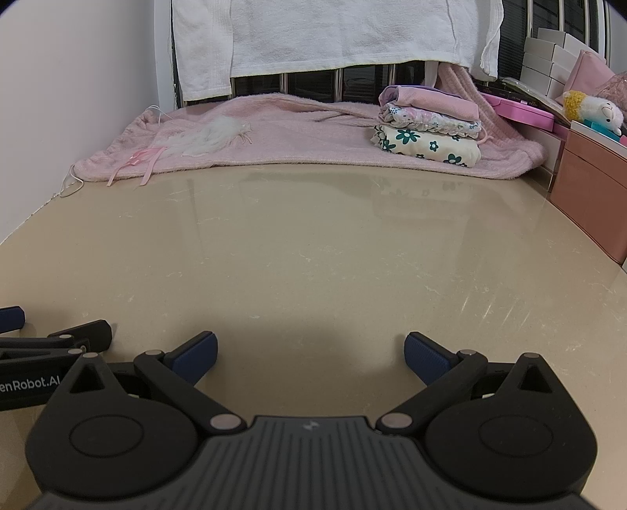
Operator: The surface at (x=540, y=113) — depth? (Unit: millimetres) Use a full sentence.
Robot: In this image, the depth of the surface at (x=540, y=113) is roughly 379 mm.
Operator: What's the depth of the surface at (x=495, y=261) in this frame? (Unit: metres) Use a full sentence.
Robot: The z-distance from the camera to the surface at (x=495, y=261) is 0.240 m.
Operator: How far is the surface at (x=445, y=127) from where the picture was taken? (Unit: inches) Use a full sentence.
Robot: The surface at (x=445, y=127) appears at a camera distance of 14.6 in.
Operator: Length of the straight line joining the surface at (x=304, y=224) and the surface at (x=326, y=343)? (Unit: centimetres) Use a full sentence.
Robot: The Euclidean distance from the surface at (x=304, y=224) to the surface at (x=326, y=343) measures 13.9 cm.
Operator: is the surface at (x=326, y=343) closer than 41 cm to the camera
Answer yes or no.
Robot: Yes
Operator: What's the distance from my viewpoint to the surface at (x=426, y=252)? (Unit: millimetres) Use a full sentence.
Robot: The surface at (x=426, y=252) is at a depth of 251 mm.
